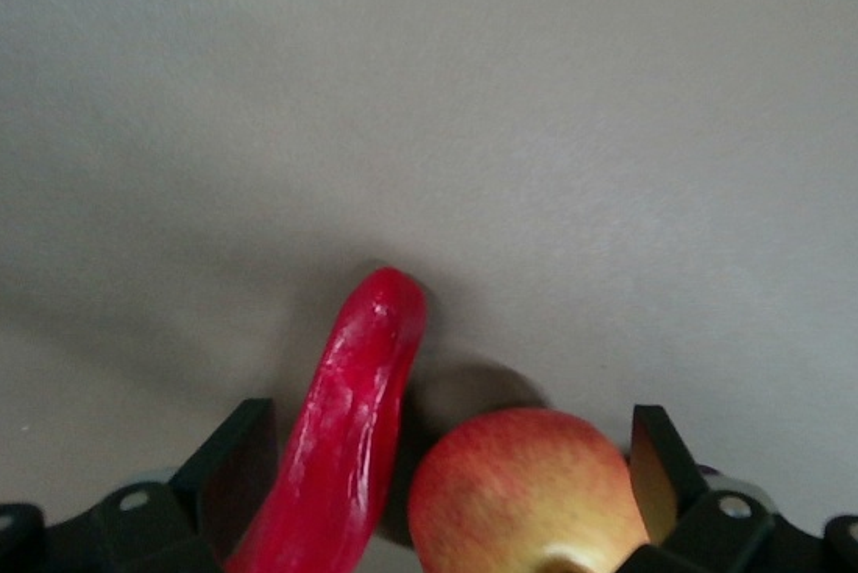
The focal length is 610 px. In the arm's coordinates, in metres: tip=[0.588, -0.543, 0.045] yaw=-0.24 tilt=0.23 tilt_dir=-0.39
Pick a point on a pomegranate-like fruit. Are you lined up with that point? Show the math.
Pomegranate-like fruit: at (520, 492)
Going straight down, the gripper lands at: (431, 370)
Error right in the picture ≈ 0.018 m
Error up in the picture ≈ -0.018 m
Picture right, in the arm's axes = (cos(yaw), sin(yaw)) = (cos(-0.24), sin(-0.24)) = (0.971, -0.238)
Picture up, in the arm's axes = (-sin(yaw), cos(yaw)) = (0.238, 0.971)
Move = error right × picture right + error up × picture up = 0.018 × (0.971, -0.238) + (-0.018) × (0.238, 0.971) = (0.013, -0.022) m
Goal = tip + move = (0.588, -0.543) + (0.013, -0.022) = (0.601, -0.565) m
Distance to move = √(0.013² + (-0.022)²) = 0.026 m
Lined up (within 0.02 m)? 0.026 ≥ 0.02, so no
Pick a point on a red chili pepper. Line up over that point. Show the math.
Red chili pepper: at (339, 431)
Going straight down, the gripper lands at: (431, 370)
Error right in the picture ≈ -0.032 m
Error up in the picture ≈ -0.004 m
Picture right, in the arm's axes = (cos(yaw), sin(yaw)) = (cos(-0.24), sin(-0.24)) = (0.971, -0.238)
Picture up, in the arm's axes = (-sin(yaw), cos(yaw)) = (0.238, 0.971)
Move = error right × picture right + error up × picture up = -0.032 × (0.971, -0.238) + (-0.004) × (0.238, 0.971) = (-0.032, 0.004) m
Goal = tip + move = (0.588, -0.543) + (-0.032, 0.004) = (0.556, -0.539) m
Distance to move = √((-0.032)² + 0.004²) = 0.032 m
Lined up before the move (within 0.02 m)? 0.032 ≥ 0.02, so no
